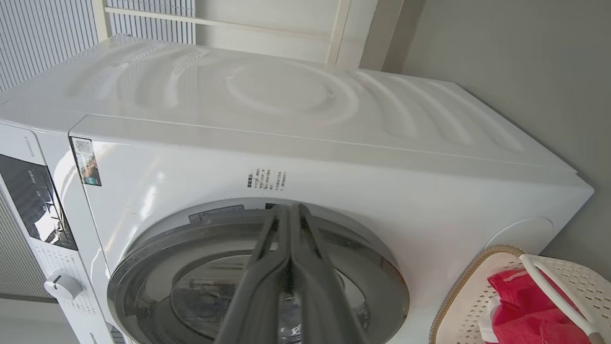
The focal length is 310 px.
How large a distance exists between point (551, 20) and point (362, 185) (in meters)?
0.488

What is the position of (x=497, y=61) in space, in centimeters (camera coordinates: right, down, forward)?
(41.7, -24.0, 67.4)

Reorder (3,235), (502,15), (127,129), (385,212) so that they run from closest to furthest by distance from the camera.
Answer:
(127,129) < (385,212) < (502,15) < (3,235)

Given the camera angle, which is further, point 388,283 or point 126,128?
point 388,283

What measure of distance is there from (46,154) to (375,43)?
109.6 centimetres

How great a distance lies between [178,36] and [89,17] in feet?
1.105

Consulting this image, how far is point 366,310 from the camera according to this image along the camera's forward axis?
0.496m

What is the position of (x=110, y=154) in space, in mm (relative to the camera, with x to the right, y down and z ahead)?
(-239, -21, 350)

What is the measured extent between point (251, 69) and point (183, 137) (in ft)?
0.913

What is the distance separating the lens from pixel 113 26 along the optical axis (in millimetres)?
1063

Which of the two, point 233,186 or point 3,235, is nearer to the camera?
point 233,186

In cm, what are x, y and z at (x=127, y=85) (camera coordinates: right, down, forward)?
(-27.3, -13.2, 43.7)

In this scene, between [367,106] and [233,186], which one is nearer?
[233,186]

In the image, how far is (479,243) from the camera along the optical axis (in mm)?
475

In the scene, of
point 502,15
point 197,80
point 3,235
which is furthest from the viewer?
point 3,235

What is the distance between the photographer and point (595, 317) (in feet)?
1.029

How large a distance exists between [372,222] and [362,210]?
0.030 m

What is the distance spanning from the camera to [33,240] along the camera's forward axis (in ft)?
1.411

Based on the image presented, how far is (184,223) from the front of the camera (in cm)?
38.1

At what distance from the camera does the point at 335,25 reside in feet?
3.548

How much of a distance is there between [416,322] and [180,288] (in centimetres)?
44.1

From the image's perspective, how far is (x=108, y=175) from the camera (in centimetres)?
36.7

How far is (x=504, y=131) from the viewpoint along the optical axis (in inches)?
21.07
